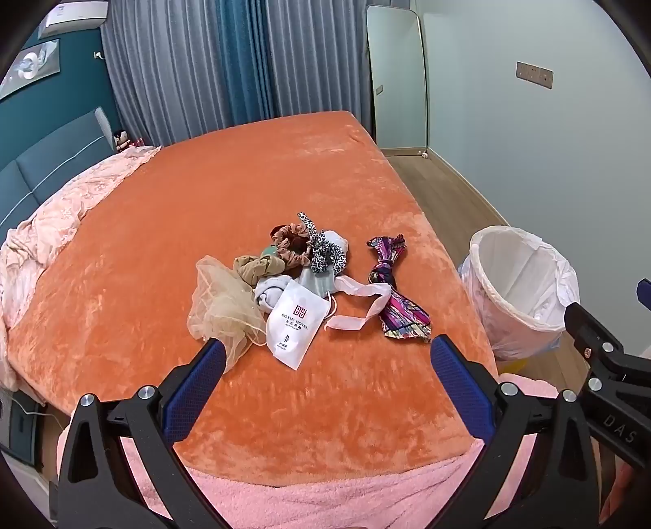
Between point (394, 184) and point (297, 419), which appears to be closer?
point (297, 419)

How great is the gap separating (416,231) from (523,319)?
0.898 ft

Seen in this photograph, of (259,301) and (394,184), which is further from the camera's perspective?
(394,184)

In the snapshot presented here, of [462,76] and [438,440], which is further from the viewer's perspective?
[462,76]

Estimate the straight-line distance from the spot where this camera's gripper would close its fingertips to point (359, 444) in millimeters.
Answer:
195

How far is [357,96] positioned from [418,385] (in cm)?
210.7

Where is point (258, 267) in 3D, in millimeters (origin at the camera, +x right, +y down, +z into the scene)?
(-99, 3, 362)

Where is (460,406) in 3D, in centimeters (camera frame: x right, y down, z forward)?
(5.3, 5.6, 7.7)

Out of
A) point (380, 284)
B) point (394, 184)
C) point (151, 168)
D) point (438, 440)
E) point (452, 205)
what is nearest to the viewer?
point (438, 440)

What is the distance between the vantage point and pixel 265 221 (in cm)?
54.9

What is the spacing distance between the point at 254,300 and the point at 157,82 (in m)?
2.391

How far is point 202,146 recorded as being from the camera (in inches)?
46.52

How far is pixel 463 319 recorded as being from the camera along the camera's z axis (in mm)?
325

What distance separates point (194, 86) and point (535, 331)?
2.486 meters

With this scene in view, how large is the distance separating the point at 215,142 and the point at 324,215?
1074 millimetres

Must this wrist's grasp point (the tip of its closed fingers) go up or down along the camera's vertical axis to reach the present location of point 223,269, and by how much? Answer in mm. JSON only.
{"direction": "up", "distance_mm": 28}

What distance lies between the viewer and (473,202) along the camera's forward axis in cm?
142.1

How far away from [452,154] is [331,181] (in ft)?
4.868

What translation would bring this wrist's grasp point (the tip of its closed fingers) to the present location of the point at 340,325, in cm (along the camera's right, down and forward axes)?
(1.9, 4.4, 18.9)

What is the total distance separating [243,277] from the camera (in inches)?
15.20

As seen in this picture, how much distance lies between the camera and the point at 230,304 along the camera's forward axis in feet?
0.996

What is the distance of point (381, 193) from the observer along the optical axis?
595 mm

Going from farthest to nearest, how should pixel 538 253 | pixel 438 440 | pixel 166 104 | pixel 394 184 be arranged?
1. pixel 166 104
2. pixel 394 184
3. pixel 538 253
4. pixel 438 440

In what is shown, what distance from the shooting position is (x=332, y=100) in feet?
5.764

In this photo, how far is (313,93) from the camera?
1.704m

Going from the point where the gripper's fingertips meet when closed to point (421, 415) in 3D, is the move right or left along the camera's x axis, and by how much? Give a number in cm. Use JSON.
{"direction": "right", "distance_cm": 11.2}

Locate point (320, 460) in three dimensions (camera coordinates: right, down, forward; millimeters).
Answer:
(-6, 217, 216)
